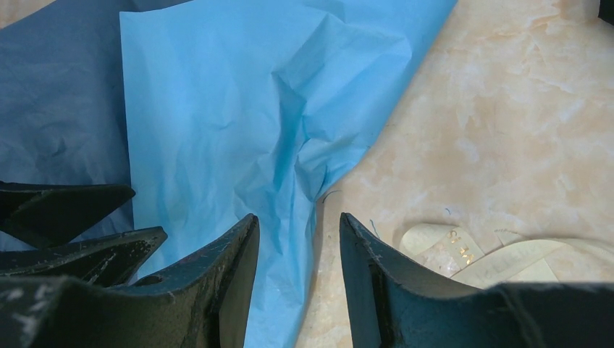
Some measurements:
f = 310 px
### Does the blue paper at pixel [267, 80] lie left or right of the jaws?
Going by the photo, left.

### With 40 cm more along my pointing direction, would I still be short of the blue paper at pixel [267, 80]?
no

